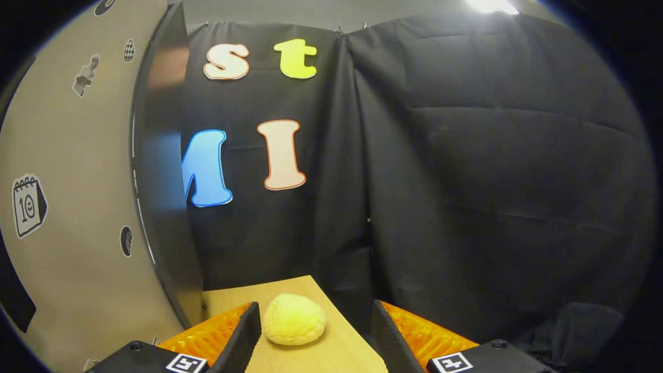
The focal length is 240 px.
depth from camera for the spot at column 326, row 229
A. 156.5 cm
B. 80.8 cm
B
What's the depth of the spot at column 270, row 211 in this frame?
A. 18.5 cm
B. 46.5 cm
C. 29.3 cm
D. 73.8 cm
D
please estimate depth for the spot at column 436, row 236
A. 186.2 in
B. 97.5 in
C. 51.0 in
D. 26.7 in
D
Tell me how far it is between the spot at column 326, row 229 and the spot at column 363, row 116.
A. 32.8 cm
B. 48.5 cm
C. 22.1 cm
B
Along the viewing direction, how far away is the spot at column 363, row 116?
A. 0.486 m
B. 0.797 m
B
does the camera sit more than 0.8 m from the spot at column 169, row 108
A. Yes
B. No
B
